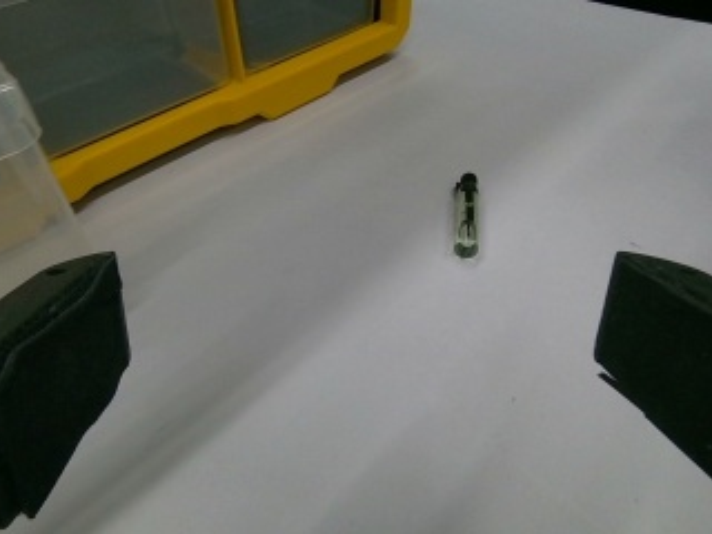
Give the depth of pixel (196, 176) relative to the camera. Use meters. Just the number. 0.249
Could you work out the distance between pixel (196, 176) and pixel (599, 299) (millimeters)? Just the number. 197
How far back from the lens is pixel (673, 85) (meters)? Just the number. 0.318
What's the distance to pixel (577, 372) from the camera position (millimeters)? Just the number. 173
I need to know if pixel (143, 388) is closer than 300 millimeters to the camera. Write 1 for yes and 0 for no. 1
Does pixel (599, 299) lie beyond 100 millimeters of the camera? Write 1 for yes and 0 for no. 1
